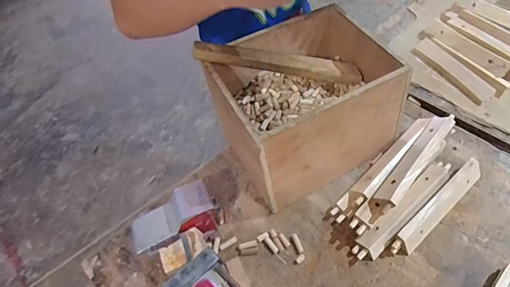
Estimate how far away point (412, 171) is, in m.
0.732
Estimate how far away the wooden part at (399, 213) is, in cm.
75.0
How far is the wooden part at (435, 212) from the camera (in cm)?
75.0
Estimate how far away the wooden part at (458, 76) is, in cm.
99.6
